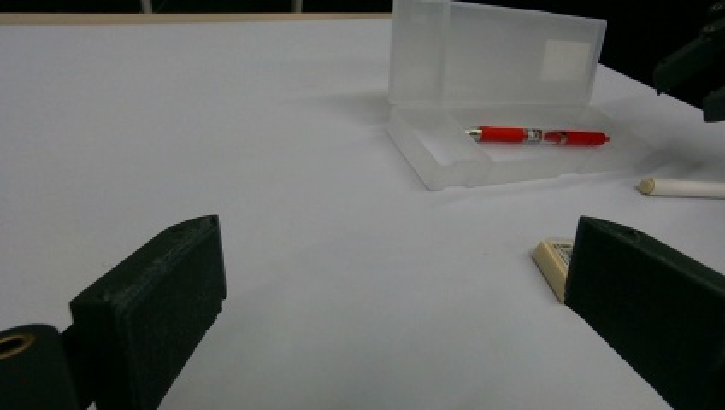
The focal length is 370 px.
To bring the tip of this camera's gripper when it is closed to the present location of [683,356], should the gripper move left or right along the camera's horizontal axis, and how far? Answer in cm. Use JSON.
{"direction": "right", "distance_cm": 4.7}

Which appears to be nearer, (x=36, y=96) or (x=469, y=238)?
(x=469, y=238)

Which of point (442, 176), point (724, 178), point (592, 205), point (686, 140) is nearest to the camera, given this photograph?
point (442, 176)

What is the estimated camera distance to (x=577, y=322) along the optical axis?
176 mm

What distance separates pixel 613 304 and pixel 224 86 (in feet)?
0.94

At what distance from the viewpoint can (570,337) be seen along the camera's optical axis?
169 mm

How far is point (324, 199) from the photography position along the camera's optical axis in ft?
0.69

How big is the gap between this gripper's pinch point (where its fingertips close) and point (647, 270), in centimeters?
6.1

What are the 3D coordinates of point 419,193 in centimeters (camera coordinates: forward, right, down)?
(22.9, 3.6, -0.6)

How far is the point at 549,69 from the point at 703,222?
6.36 inches

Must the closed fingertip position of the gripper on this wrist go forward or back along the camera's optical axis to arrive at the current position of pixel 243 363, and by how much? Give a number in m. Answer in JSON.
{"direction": "forward", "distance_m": 0.023}

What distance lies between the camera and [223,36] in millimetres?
360

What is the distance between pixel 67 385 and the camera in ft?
0.16

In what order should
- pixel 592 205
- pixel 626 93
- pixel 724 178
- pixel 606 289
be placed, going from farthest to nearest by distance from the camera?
1. pixel 626 93
2. pixel 724 178
3. pixel 592 205
4. pixel 606 289

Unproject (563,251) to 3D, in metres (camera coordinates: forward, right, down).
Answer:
(0.192, 0.106, 0.025)

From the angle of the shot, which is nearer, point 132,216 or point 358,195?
point 132,216

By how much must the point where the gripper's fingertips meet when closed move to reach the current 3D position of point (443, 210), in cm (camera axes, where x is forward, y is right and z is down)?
(10.8, 3.9, -0.3)

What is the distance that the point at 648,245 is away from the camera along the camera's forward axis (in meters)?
0.07

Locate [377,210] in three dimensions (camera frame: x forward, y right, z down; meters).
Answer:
(0.210, 0.009, 0.004)

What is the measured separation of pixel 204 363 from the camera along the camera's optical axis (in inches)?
5.23

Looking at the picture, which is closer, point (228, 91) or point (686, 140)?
point (228, 91)

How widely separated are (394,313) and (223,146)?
14.7 centimetres

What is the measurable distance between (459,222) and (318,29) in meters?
0.32

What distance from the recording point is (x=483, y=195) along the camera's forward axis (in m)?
0.24

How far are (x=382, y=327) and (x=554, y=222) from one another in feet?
0.46

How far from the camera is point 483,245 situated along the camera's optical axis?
0.20 meters

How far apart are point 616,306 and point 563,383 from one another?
0.09 meters
